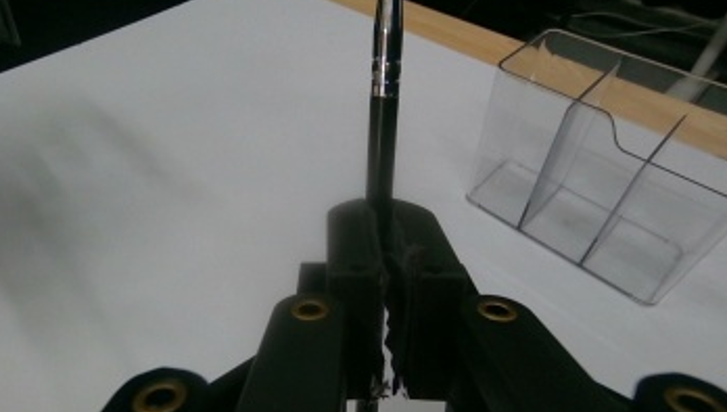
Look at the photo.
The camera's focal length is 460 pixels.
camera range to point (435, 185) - 33.0 cm.
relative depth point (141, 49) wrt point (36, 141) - 10.3 cm.
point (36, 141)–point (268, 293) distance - 25.6 cm.
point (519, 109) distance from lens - 25.2 cm.
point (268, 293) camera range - 26.5 cm.
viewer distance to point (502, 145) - 27.4 cm.
